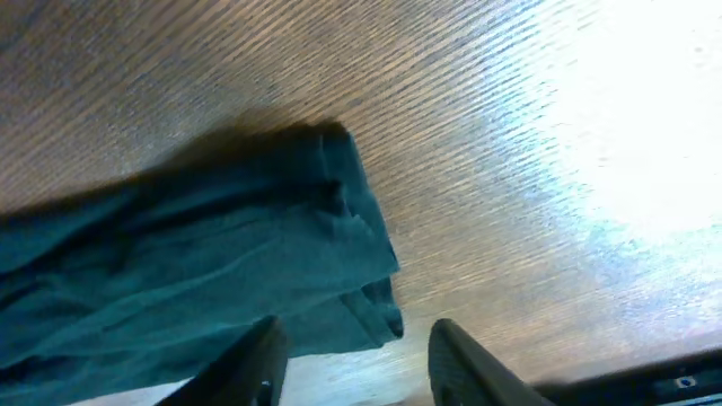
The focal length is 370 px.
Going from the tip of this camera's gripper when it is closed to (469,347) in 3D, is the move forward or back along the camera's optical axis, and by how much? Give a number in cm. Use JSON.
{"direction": "back", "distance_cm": 2.2}

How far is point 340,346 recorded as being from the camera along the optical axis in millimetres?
191

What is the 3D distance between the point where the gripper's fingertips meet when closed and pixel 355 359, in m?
0.144

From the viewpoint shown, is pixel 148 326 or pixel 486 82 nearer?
pixel 486 82

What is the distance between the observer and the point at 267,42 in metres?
0.113

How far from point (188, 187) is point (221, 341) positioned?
0.096 meters

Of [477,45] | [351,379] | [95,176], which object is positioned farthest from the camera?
[351,379]

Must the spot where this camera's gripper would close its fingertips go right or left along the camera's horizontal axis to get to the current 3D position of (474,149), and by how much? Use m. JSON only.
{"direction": "right", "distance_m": 0.043}

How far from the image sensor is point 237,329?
0.610ft

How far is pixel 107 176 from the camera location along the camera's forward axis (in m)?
0.144

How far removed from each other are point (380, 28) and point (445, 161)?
5.3cm

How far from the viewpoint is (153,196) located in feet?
0.479

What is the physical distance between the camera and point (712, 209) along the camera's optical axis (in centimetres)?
15.0

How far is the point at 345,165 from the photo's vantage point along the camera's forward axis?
13.4cm

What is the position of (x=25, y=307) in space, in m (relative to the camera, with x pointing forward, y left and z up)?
(0.169, 0.155, -0.049)

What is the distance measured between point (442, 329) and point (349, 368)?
166mm

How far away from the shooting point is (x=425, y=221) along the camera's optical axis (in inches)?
6.14

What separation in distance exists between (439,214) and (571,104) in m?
0.062

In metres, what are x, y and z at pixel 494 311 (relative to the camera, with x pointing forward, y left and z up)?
(0.194, -0.073, -0.058)

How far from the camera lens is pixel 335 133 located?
131mm

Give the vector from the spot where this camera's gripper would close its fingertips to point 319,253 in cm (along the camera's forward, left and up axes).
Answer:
(5.4, 1.5, 1.4)

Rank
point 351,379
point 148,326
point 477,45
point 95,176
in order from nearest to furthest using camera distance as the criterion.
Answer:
point 477,45
point 95,176
point 148,326
point 351,379

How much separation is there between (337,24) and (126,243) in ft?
0.398

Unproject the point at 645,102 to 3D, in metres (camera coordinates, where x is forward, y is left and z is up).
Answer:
(0.122, -0.097, 0.034)

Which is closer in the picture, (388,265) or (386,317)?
(388,265)

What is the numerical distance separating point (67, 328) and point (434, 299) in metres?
0.177
